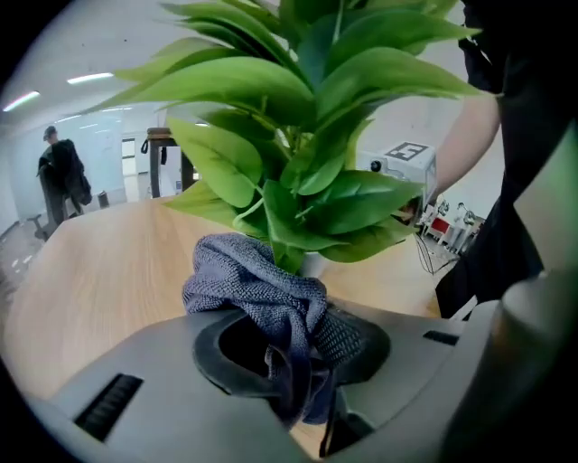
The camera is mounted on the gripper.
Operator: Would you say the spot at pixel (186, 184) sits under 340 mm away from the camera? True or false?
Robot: false
